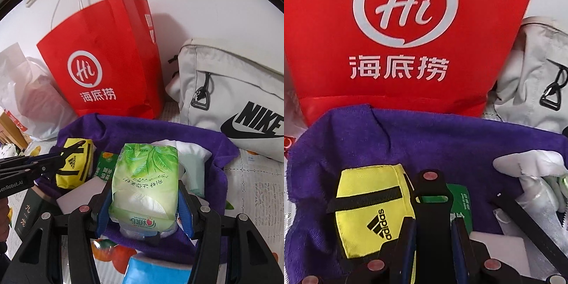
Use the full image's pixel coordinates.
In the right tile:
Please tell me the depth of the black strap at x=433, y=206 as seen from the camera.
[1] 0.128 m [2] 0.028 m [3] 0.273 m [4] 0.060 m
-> [1] 0.128 m
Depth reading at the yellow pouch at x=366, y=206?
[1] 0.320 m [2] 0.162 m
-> [2] 0.162 m
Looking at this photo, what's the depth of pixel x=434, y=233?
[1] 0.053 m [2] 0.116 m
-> [2] 0.116 m
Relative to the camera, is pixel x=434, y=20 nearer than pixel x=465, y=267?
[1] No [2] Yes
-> [1] No
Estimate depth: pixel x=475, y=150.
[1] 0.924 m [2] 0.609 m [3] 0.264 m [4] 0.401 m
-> [3] 0.264 m
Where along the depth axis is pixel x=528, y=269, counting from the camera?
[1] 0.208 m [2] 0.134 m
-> [2] 0.134 m
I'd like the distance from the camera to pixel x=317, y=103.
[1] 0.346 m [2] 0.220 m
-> [2] 0.220 m
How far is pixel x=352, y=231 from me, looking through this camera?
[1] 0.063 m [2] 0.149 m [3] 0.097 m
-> [2] 0.149 m
